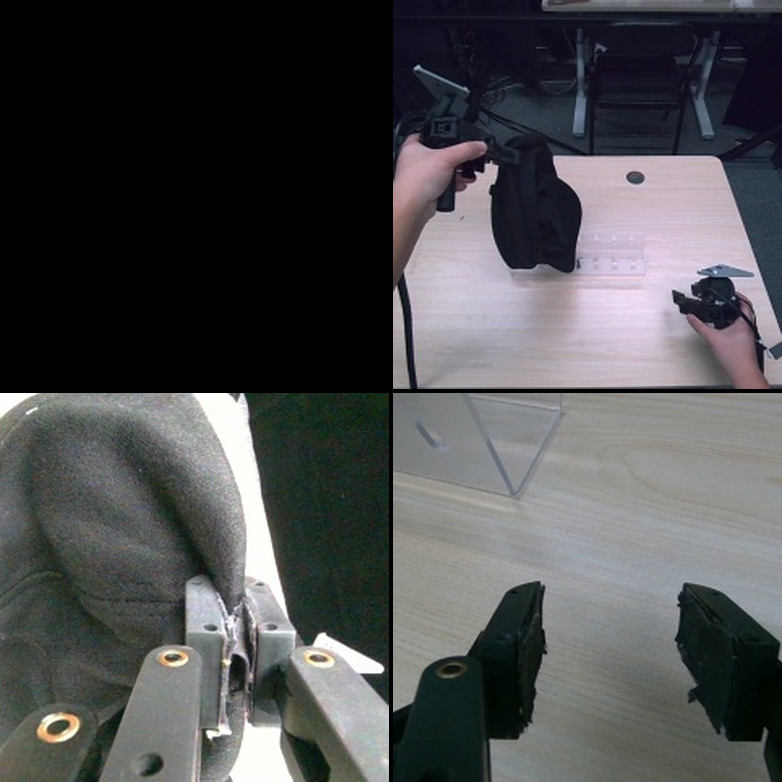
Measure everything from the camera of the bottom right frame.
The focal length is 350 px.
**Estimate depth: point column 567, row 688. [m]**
Roughly 0.136 m

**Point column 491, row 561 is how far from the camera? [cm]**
Roughly 16.4 cm

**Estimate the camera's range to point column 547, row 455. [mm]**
Roughly 187 mm

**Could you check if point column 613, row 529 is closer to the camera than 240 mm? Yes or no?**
Yes

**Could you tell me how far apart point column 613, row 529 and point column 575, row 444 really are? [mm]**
Roughly 59 mm

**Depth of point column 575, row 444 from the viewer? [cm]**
Roughly 18.8 cm

